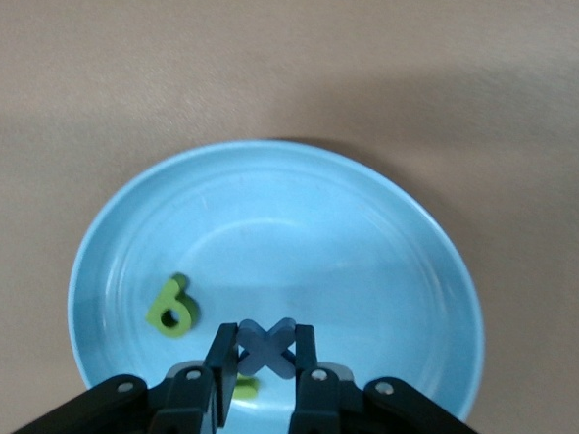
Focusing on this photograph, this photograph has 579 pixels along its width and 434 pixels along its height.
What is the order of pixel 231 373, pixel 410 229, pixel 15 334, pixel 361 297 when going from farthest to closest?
1. pixel 15 334
2. pixel 361 297
3. pixel 410 229
4. pixel 231 373

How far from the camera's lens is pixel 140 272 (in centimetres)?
20.1

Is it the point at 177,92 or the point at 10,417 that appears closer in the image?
the point at 177,92

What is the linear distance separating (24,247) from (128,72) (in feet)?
0.386

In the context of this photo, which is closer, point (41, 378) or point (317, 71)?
point (317, 71)

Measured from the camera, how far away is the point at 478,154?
175 millimetres

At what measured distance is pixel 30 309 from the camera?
0.225m

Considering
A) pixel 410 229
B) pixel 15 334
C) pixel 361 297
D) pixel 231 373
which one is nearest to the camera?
pixel 231 373

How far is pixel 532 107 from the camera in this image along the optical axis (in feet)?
0.548

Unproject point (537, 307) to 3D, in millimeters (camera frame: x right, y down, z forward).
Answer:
(126, 46, 191)

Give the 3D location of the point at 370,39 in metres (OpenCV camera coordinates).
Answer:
(0.036, -0.078, 0.167)

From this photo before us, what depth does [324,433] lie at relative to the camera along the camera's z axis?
8.5 centimetres

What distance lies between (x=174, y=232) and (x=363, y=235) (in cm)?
9.5

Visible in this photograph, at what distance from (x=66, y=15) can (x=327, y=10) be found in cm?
12.3

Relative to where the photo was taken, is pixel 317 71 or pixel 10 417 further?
pixel 10 417

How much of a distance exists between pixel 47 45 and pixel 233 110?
9.6 centimetres

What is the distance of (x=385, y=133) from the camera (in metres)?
0.177

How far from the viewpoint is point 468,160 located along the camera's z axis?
17.6cm

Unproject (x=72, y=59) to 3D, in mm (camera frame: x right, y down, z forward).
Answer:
(-105, -77, 183)

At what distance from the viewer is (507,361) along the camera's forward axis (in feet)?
0.659

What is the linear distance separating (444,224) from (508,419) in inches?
4.80

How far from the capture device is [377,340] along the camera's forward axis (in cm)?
19.8

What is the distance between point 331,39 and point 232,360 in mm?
143
